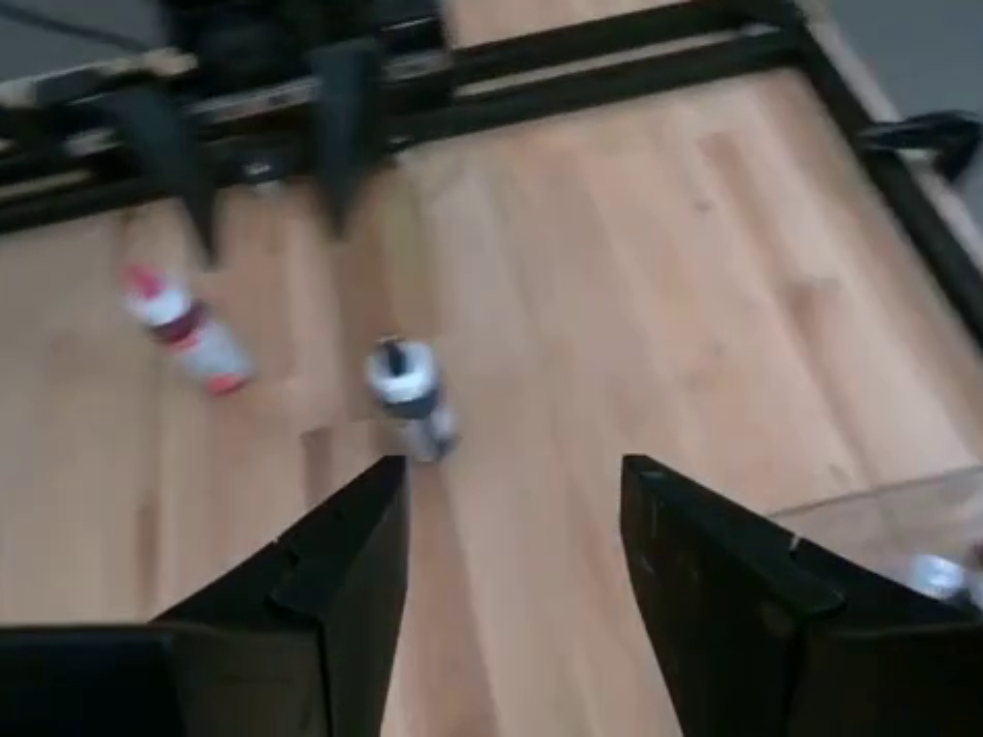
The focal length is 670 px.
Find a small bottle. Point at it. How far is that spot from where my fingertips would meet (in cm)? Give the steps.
Where the fingertips would meet: pixel (524, 479), depth ~ 10.9 cm
Small bottle: pixel (168, 311), depth ~ 35.6 cm
Forward = object depth - fingertip depth = 35.6 - 10.9 = 24.7 cm
Right of the fingertips ~ -16.6 cm
Down from the fingertips ~ -4.7 cm
Distance = sqrt(forward**2 + right**2 + down**2) = sqrt(24.7**2 + (-16.6)**2 + (-4.7)**2) = 30.1 cm
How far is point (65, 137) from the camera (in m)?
0.30
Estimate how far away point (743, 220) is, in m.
0.45
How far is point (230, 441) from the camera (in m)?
0.41
